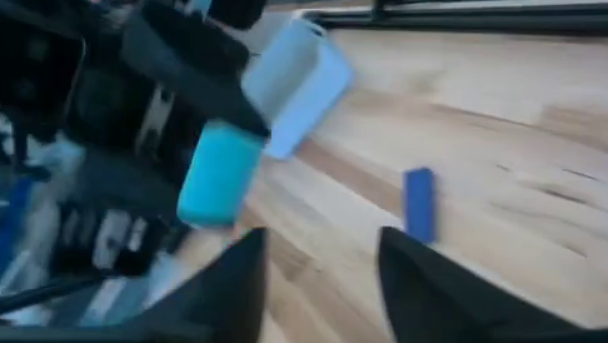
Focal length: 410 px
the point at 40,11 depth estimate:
16.9 cm.
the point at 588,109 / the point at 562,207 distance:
9.0 cm.
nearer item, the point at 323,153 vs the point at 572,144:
The point at 572,144.
